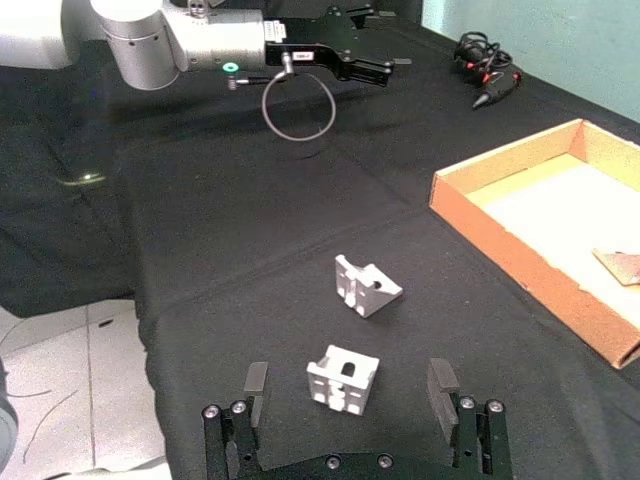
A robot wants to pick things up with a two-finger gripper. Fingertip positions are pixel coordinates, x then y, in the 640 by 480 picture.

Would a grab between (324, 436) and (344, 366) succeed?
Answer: Yes

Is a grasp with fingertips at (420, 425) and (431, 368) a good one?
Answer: No

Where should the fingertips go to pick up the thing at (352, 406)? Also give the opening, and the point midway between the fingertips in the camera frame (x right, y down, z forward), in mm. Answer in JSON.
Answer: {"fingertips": [[321, 437], [347, 365]], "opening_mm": 48, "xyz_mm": [10, 97, 241]}

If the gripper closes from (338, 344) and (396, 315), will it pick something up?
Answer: No

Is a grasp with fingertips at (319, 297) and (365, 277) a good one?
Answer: Yes

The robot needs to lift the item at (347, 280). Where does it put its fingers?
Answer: [[330, 305], [404, 292]]

